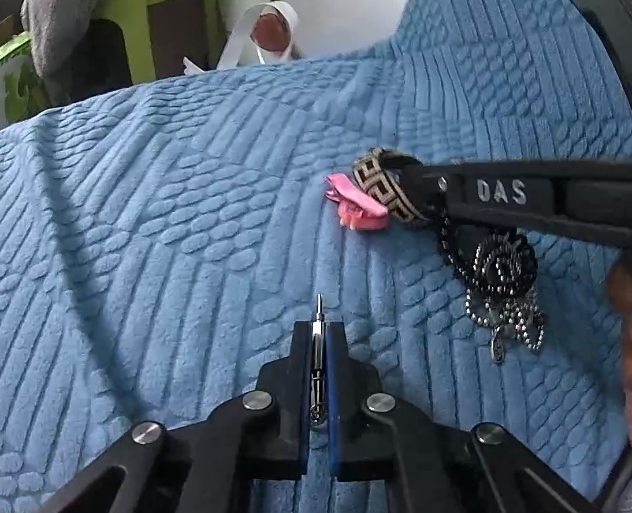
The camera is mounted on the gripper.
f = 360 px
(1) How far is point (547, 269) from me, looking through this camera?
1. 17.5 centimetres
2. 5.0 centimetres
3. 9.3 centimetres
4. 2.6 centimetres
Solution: 1. 17.5 centimetres
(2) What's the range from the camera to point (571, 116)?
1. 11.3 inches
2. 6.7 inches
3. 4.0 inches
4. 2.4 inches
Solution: 2. 6.7 inches
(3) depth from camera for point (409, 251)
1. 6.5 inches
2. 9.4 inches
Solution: 1. 6.5 inches
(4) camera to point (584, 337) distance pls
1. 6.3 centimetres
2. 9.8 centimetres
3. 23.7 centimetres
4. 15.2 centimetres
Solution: 4. 15.2 centimetres
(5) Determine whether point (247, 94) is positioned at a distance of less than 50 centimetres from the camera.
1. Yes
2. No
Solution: 1. Yes
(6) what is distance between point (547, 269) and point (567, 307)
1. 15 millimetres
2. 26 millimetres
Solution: 2. 26 millimetres
